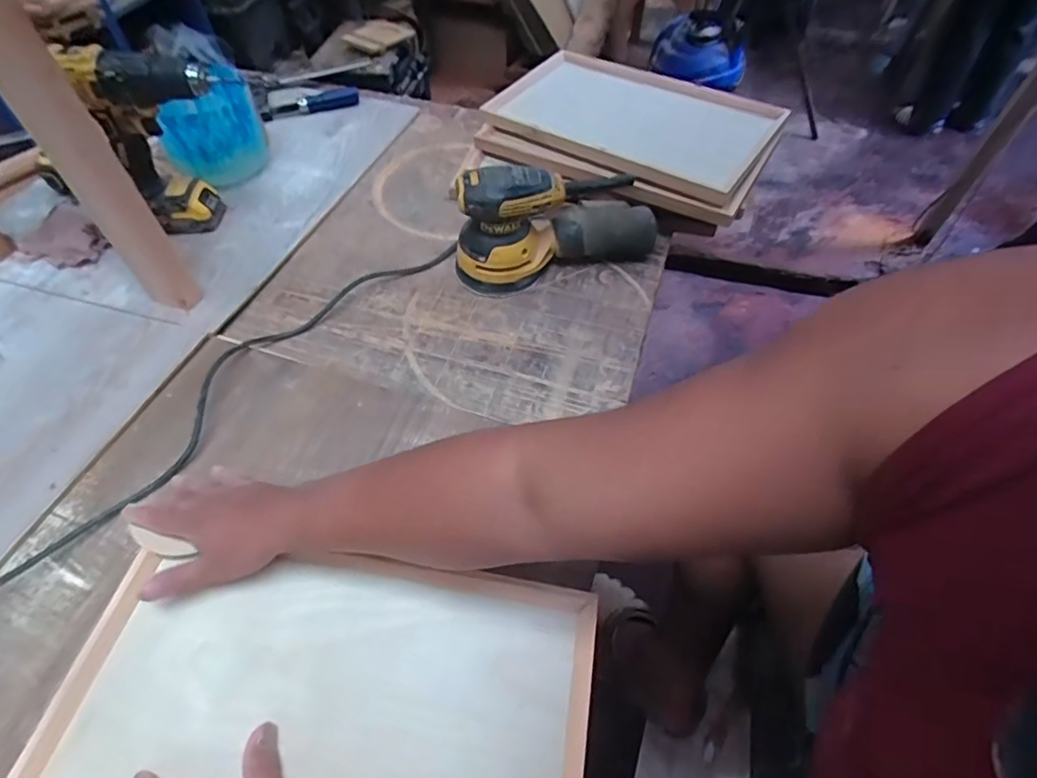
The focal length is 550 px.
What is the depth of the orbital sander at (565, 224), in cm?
70.4
